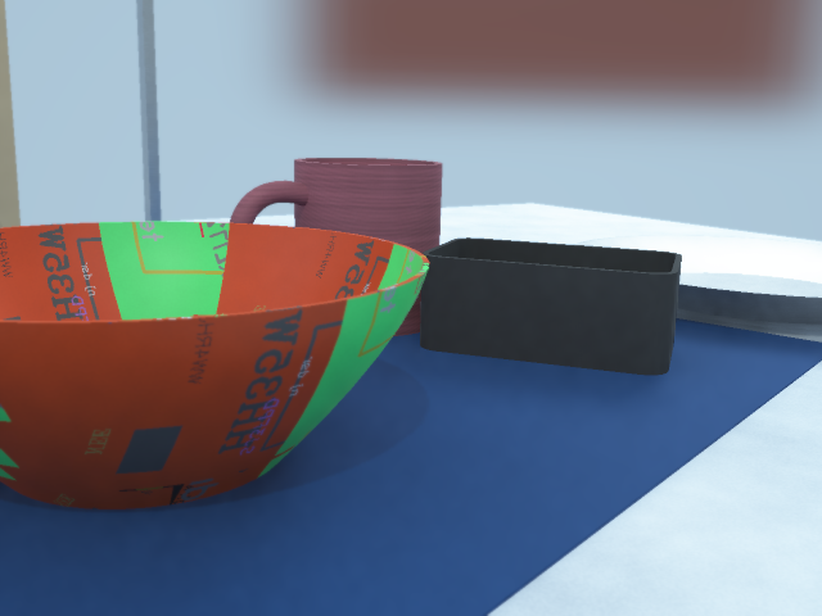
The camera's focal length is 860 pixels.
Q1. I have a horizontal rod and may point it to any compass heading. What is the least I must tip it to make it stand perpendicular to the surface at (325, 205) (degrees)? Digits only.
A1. 0

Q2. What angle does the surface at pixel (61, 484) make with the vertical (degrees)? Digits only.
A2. 42

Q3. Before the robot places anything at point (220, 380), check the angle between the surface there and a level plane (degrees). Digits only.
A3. 60

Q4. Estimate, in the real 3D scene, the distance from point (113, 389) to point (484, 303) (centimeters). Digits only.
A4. 20.8

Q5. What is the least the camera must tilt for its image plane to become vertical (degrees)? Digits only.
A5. 12

